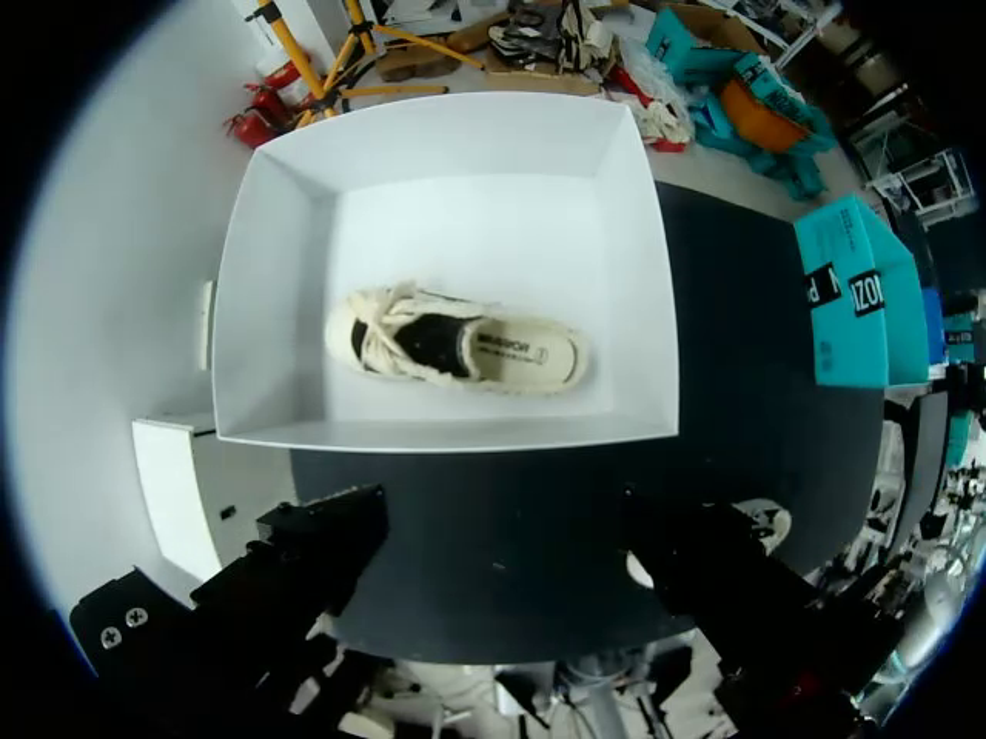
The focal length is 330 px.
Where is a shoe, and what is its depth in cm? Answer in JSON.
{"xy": [405, 331], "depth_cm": 27.6}
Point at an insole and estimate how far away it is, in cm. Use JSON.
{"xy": [515, 353], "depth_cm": 31.7}
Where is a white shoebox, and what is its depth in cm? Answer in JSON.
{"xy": [509, 199], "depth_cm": 33.8}
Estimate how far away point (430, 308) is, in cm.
26.0
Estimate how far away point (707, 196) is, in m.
0.345
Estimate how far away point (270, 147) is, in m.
0.210
